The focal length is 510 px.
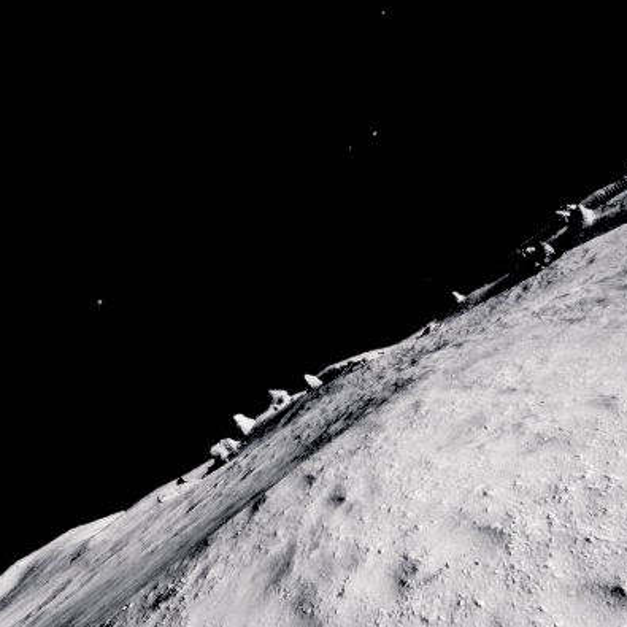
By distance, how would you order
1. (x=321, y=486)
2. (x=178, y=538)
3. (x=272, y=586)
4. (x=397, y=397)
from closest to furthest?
(x=272, y=586)
(x=321, y=486)
(x=397, y=397)
(x=178, y=538)

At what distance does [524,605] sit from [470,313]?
3429cm

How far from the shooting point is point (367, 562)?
18.9 ft

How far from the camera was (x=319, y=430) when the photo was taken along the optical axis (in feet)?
67.3

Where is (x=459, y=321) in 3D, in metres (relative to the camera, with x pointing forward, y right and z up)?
(35.83, 10.31, -0.80)

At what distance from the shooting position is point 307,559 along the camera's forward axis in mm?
6445

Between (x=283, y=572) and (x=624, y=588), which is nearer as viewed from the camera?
(x=624, y=588)

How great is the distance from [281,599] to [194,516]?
48.0 ft

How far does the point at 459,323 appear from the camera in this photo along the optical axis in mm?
35041

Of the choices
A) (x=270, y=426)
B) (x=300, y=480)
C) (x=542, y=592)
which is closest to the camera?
(x=542, y=592)

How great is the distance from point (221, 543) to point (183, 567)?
715 millimetres

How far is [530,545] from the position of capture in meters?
4.79

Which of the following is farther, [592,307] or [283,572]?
[592,307]

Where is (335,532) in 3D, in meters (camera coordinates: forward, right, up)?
(6.75, 0.31, -3.06)

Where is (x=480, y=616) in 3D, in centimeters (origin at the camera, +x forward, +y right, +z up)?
(425, 148, -271)

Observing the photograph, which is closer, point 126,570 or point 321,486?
point 321,486

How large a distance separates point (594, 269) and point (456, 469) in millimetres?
21777

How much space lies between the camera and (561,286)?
2612 centimetres

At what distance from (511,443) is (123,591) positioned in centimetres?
928

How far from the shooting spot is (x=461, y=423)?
346 inches

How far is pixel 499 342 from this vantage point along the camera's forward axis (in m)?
15.3

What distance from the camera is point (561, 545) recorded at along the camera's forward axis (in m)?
4.61

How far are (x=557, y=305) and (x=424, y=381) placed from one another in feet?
23.0
